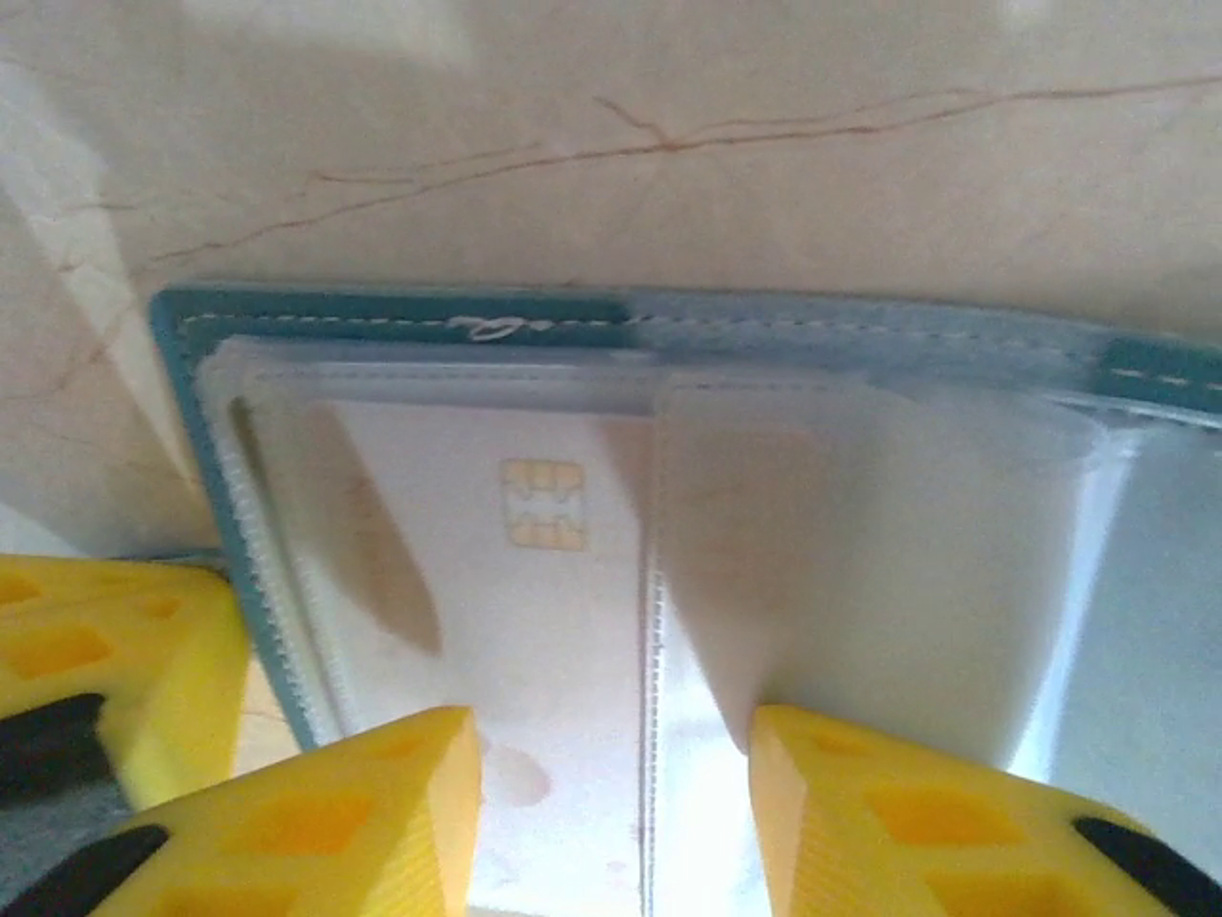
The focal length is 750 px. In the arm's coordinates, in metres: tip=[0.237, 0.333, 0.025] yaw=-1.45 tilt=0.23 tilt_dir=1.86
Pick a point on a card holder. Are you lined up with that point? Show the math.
Card holder: pixel (613, 549)
Going straight down, the gripper lands at: (621, 718)
Offset right in the picture ≈ -0.001 m
Offset up in the picture ≈ 0.025 m
Picture right, in the arm's axes = (cos(yaw), sin(yaw)) = (cos(-1.45), sin(-1.45)) = (0.121, -0.993)
Picture up, in the arm's axes = (-sin(yaw), cos(yaw)) = (0.993, 0.121)
Move = offset right · picture right + offset up · picture up = -0.001 · (0.121, -0.993) + 0.025 · (0.993, 0.121) = (0.025, 0.004) m
Target = tip + move = (0.237, 0.333) + (0.025, 0.004) = (0.262, 0.337) m
Distance to move = √(0.025² + 0.004²) = 0.025 m
Lined up (within 0.02 m)? 0.025 ≥ 0.02, so no
